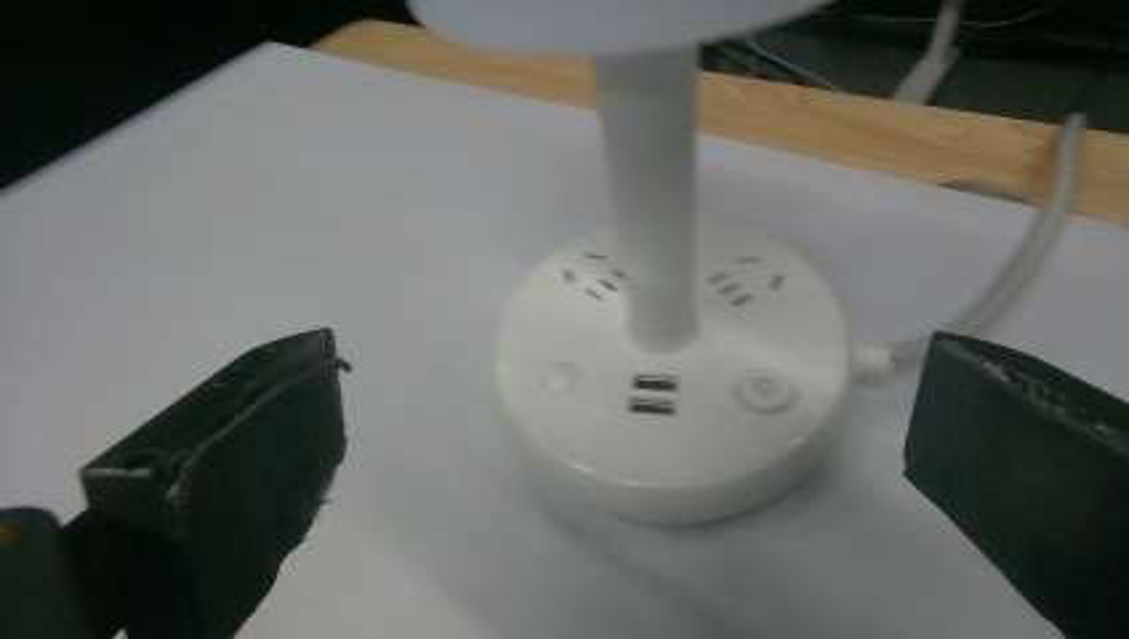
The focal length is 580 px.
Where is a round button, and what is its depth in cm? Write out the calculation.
Position in the image: (765, 392)
Edge pixels: (736, 390), (794, 390)
Apparent size = 794 - 736 = 58 px
Physical size ≈ 1.7 cm
Distance = focal length × physical size / apparent size = 580 × 1.7 / 58 = 17.0 cm
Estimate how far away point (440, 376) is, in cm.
23.3
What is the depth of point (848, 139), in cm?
32.5
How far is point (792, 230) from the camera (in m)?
0.255
